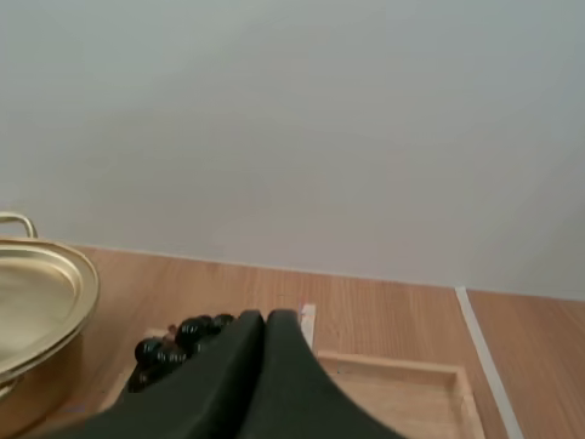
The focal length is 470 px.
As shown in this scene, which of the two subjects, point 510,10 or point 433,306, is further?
point 433,306

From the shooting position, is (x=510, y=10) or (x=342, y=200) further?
(x=342, y=200)

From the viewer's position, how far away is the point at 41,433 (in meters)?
0.34

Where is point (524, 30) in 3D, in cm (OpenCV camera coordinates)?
(20.4, -16.5, 39.4)

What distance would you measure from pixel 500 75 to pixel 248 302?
1.059 ft

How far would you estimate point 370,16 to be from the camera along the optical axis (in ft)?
1.32

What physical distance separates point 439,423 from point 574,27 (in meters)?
0.35

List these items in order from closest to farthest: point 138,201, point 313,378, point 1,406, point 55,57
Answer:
point 313,378 → point 1,406 → point 55,57 → point 138,201

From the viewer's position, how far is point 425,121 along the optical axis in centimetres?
44.0

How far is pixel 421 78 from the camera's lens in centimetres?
42.2

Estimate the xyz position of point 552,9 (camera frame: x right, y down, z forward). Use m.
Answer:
(0.224, -0.181, 0.383)

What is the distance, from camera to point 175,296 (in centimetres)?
48.1

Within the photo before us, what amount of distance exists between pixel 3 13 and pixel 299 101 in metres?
0.28

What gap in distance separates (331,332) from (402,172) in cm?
17.1

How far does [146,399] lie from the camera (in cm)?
7.1

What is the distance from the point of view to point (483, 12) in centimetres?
39.1

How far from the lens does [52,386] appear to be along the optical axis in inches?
13.23

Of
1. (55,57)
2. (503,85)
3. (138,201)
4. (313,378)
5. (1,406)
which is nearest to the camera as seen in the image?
(313,378)

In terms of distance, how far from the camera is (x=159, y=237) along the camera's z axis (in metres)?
0.53

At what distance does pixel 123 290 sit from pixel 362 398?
10.30 inches

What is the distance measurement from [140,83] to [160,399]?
43.4cm

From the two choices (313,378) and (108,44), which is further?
(108,44)

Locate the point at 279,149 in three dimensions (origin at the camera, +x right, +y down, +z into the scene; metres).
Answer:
(-0.012, -0.070, 0.470)
